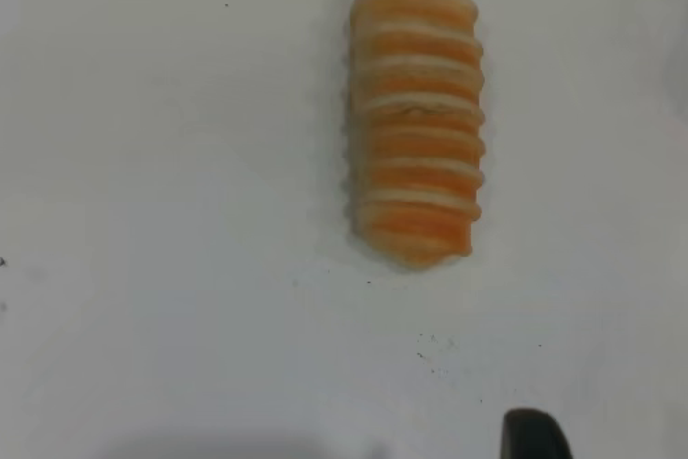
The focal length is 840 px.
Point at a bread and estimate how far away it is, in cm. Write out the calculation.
Location: (416, 51)
Opposite edges: (352, 117), (483, 112)
Size in pixels = sqrt((483 - 352)^2 + (117 - 112)^2) = 131 px
Real size ≈ 5.8 cm
Distance from the camera = focal length * real size / size in pixels = 840 * 5.8 / 131 = 37.2 cm
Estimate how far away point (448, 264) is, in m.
0.385
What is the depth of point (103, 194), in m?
0.364
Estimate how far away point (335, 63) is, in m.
0.403
